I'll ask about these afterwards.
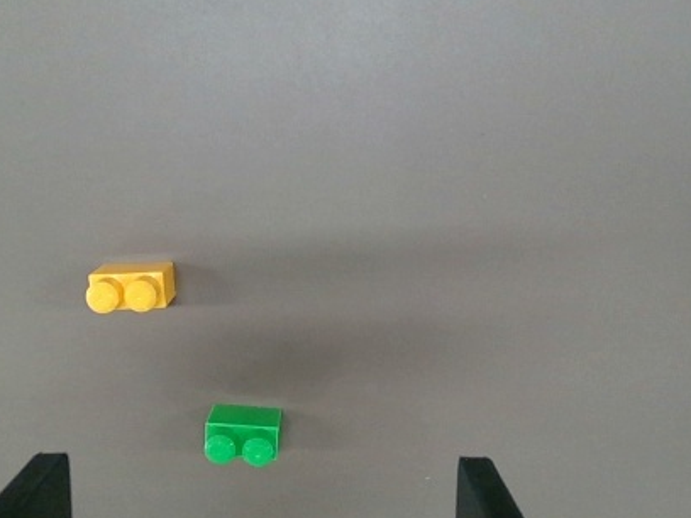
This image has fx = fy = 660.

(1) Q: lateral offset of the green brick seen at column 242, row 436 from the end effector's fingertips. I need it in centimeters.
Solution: Left: 4.6 cm
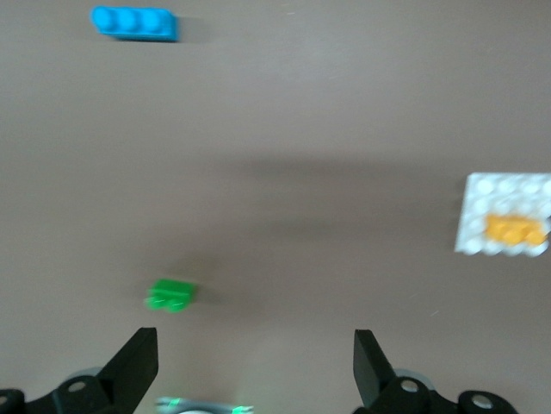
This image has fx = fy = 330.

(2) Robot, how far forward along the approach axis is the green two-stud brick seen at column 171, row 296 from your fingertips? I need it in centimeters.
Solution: Approx. 39.4 cm
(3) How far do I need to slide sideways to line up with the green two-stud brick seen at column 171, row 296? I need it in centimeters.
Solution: Left: 17.2 cm
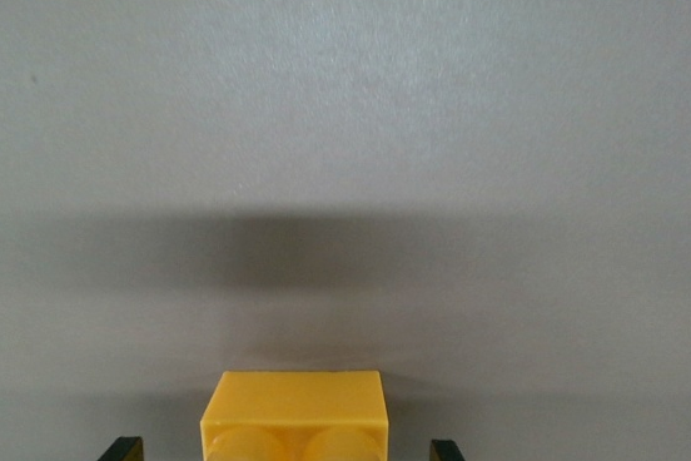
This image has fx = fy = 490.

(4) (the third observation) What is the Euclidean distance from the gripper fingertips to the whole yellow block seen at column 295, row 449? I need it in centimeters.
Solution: Approx. 0.8 cm
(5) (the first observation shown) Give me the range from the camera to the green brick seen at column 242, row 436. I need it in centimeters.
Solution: Approx. 56.2 cm
